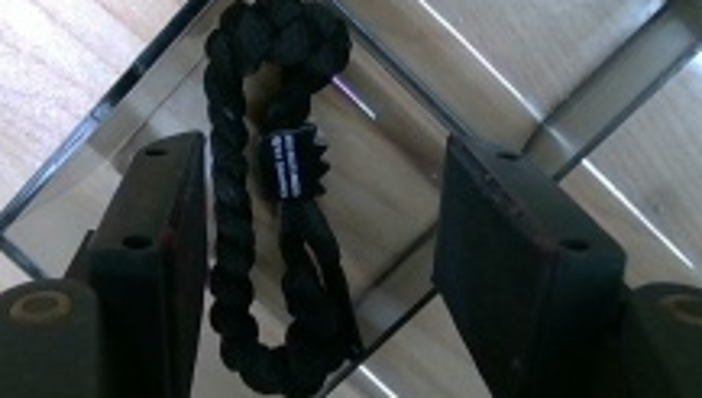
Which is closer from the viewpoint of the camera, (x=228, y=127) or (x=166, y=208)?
(x=166, y=208)

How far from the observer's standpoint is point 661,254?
0.15 m

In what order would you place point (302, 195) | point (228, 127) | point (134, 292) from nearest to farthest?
point (134, 292) → point (228, 127) → point (302, 195)

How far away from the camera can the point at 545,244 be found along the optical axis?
76mm

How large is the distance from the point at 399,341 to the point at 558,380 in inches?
3.09

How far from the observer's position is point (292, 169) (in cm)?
12.7

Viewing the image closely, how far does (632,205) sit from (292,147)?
0.238ft

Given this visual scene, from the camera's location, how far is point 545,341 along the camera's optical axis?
79 millimetres

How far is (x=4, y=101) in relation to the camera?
0.14 meters

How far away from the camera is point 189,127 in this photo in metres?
0.14

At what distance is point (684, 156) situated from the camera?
150 millimetres

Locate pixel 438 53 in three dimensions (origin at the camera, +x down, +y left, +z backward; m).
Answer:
(-0.029, -0.017, -0.142)

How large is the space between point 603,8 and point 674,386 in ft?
0.32

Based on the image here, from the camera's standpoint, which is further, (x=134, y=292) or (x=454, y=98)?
(x=454, y=98)

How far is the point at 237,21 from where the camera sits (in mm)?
111

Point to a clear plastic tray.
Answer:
[69, 205]

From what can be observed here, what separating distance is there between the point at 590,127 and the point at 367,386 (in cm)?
7.3

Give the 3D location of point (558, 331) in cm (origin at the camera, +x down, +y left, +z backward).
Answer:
(1.4, -2.1, -7.8)
